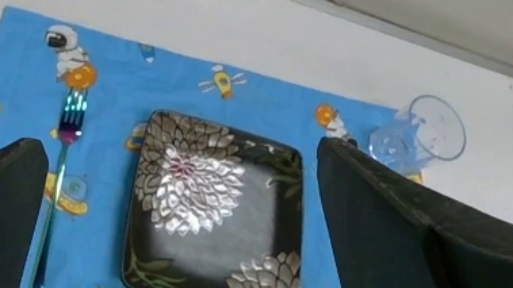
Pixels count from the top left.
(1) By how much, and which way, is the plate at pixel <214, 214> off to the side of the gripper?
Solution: Something like 0.023 m right.
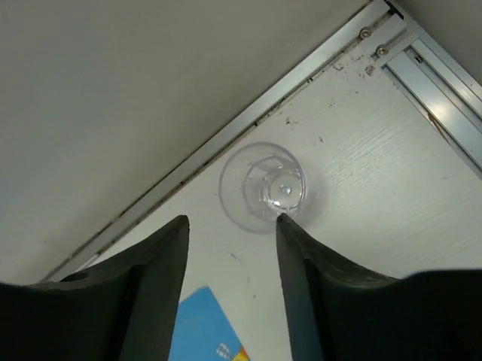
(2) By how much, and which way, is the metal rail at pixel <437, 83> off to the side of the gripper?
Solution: Something like 0.204 m right.
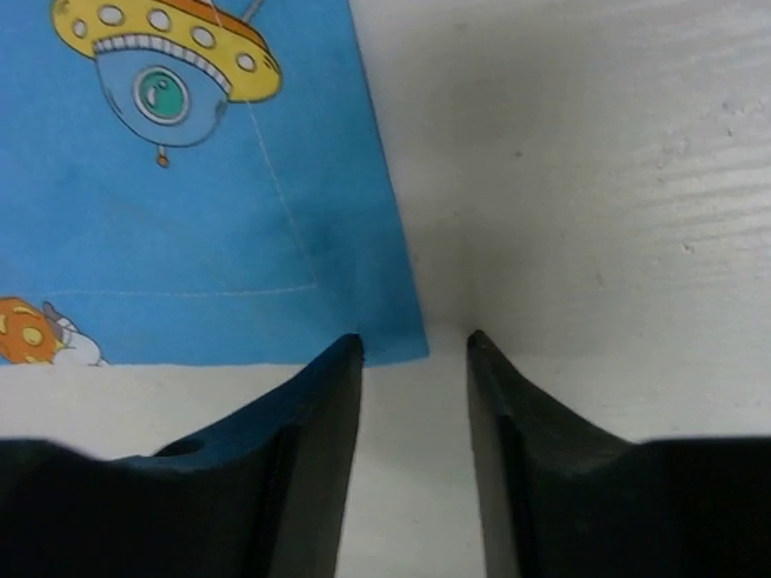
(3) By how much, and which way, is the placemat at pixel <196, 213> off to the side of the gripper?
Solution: Something like 0.058 m left.
